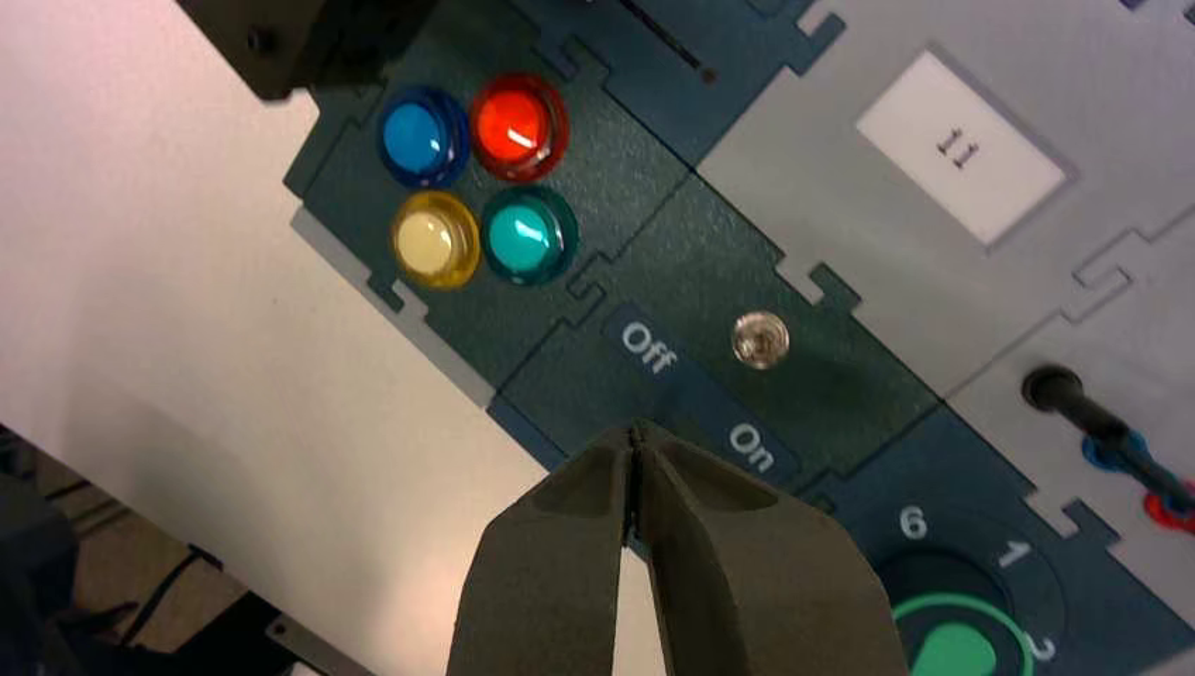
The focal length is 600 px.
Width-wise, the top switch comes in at 1.7 cm.
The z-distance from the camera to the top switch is 18.0 cm.
